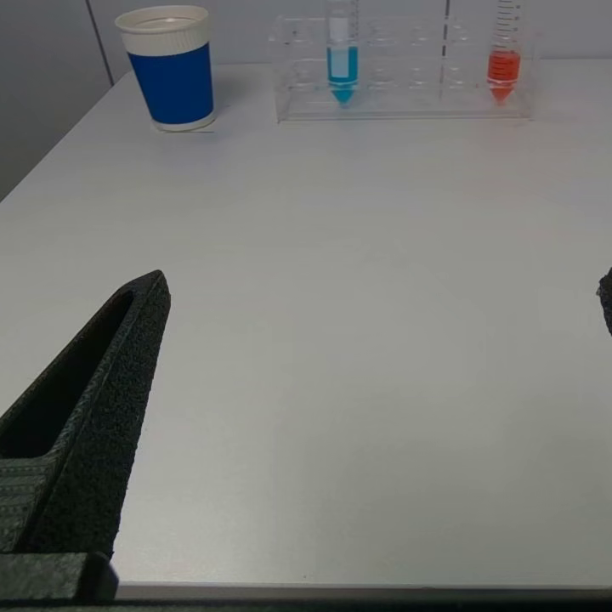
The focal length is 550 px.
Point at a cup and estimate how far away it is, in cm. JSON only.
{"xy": [167, 31], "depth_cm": 44.5}
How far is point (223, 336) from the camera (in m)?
0.308
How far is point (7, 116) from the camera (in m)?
0.748
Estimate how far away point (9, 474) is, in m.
0.070
